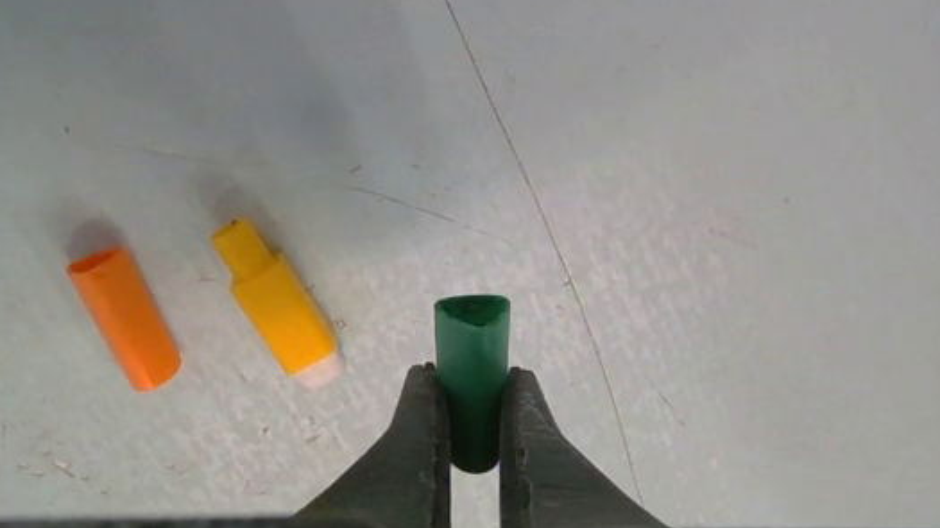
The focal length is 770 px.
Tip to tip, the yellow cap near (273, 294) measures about 4.1 cm.
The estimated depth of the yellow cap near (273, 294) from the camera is 16.5 cm.
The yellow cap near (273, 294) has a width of 1.3 cm.
